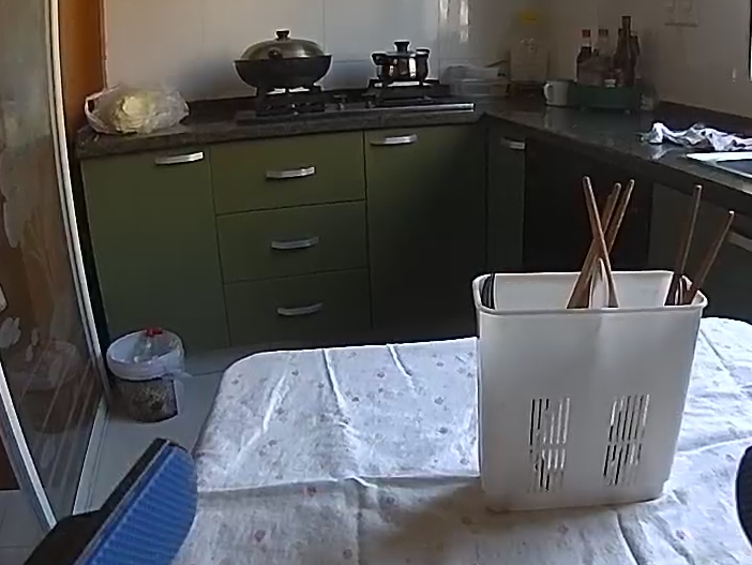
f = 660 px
**Question:** Sorting the image centre and the small bin at pixel <580, 392> by x ascending, which comes first, the centre or the object?
**Answer:** The centre

**Question:** Suppose I mirror this picture across its horizontal axis. Would the small bin at pixel <580, 392> then appear on the left or right?
**Answer:** Right

